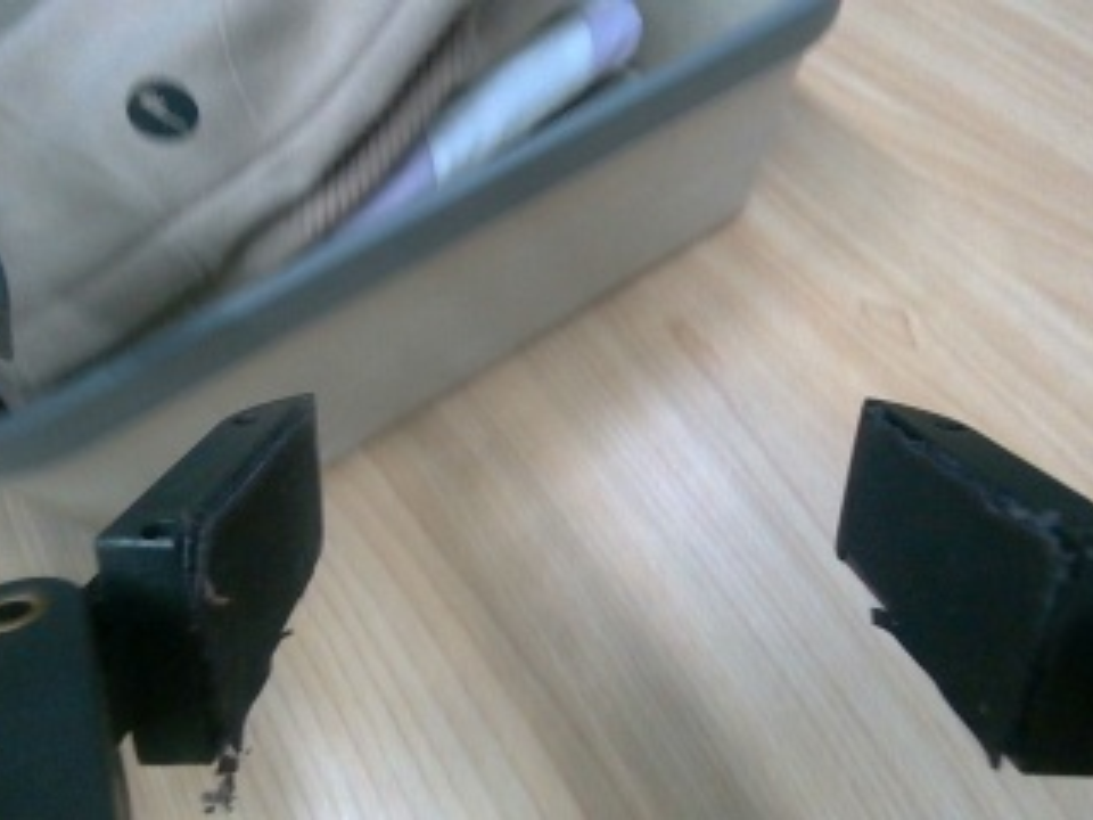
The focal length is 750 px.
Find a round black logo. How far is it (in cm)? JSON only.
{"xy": [158, 104], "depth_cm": 16.7}
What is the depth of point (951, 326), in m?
0.236
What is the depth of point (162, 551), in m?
0.062
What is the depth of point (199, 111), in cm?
17.0
